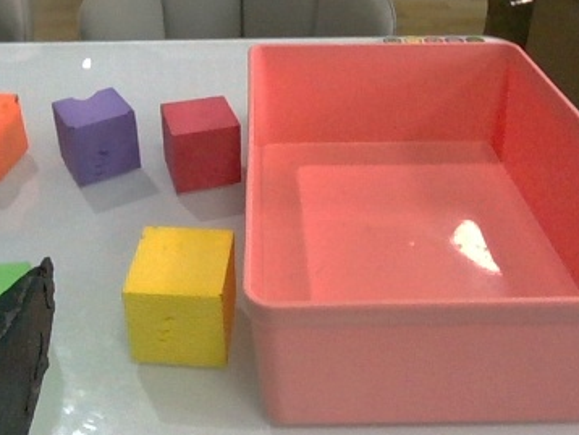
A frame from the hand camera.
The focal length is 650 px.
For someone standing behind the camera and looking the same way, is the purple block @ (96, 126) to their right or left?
left
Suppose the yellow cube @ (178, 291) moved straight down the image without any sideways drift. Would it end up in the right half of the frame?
no
